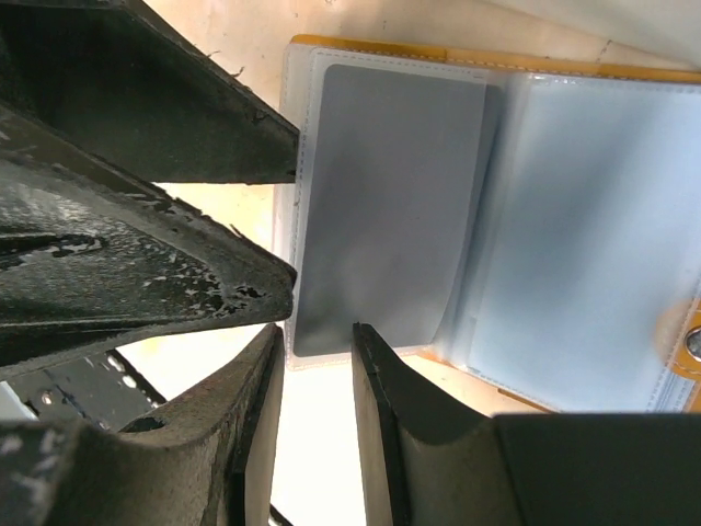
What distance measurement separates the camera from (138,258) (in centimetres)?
7.9

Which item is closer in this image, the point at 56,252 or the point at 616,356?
the point at 56,252

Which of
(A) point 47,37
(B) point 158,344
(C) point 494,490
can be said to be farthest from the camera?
(B) point 158,344

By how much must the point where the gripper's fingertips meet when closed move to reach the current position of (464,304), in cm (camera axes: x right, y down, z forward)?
(4.9, -0.7, 1.7)

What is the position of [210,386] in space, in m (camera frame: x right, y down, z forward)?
(-0.028, 0.024, 0.092)

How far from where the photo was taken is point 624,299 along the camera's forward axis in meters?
0.14

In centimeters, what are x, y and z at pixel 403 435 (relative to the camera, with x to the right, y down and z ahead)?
(0.7, 2.3, 6.4)

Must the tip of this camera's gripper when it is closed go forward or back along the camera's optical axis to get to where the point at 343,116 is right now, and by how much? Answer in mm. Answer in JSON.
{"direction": "back", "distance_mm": 31}

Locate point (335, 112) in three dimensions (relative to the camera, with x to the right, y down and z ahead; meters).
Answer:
(-0.004, -0.037, 0.116)

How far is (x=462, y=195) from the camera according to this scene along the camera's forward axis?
15.1cm

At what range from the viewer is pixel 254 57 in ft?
0.62

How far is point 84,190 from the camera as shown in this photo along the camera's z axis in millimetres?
68

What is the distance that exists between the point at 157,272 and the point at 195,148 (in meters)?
0.05

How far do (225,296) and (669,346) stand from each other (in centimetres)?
12.6

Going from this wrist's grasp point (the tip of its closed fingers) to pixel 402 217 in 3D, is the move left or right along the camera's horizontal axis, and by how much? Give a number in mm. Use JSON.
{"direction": "right", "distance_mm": 25}

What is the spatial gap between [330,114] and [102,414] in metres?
0.29

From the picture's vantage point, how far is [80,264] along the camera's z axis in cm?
7.9

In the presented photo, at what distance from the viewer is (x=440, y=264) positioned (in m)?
0.16

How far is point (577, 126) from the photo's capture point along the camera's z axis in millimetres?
138

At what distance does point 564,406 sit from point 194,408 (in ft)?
0.40

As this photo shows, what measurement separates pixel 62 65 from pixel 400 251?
0.330 ft

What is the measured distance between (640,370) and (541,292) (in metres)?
0.04

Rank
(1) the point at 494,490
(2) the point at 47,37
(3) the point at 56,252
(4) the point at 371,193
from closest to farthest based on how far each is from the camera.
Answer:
(1) the point at 494,490 → (3) the point at 56,252 → (2) the point at 47,37 → (4) the point at 371,193

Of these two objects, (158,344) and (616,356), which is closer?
(616,356)

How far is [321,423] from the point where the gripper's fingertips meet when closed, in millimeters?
84

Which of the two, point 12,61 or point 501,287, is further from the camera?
point 501,287

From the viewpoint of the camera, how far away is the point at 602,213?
13.9 centimetres
